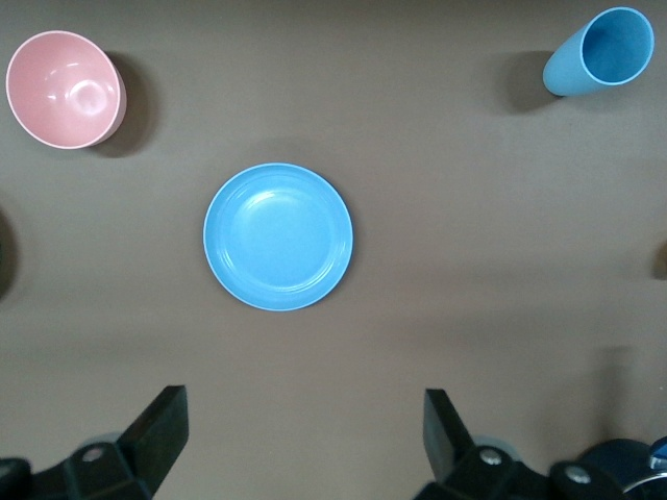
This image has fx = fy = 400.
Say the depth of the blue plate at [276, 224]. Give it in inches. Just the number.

21.7

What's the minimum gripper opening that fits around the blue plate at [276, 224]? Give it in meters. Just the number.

0.200

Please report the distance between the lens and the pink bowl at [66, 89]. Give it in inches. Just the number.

20.4

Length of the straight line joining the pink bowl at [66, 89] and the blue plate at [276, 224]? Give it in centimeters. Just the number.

32.2

